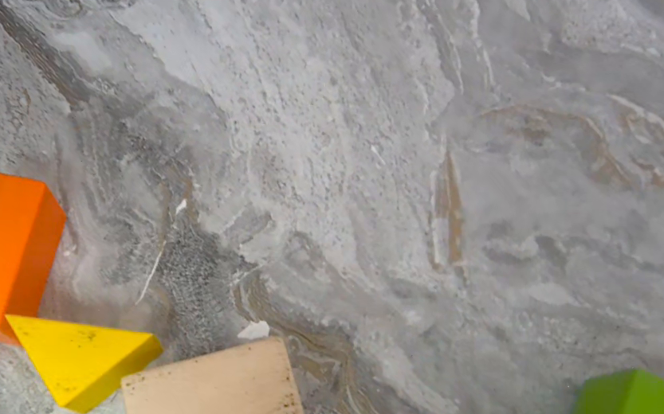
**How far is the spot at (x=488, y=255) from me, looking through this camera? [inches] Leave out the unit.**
9.6

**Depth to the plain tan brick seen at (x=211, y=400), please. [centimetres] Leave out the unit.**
17.1

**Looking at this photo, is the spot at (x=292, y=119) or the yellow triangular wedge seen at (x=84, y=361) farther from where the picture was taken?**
spot at (x=292, y=119)

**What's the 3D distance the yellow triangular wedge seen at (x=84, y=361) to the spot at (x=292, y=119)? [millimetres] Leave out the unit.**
140

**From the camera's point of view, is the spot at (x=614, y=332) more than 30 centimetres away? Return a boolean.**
false

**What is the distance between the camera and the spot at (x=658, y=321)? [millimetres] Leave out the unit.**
240

